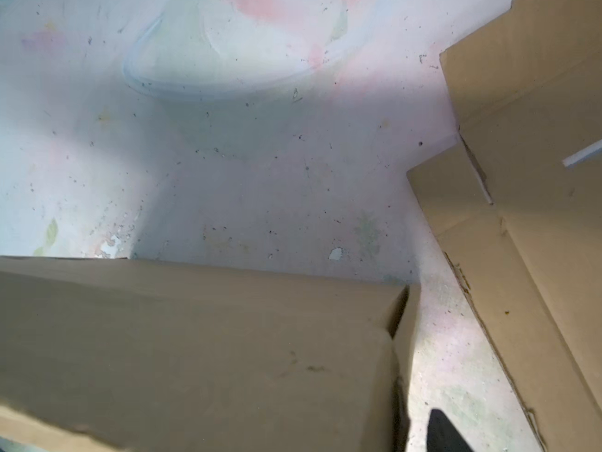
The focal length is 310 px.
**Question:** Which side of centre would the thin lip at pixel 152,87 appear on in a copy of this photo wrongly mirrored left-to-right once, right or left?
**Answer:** Right.

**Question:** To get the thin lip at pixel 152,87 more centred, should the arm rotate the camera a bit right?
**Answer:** No.

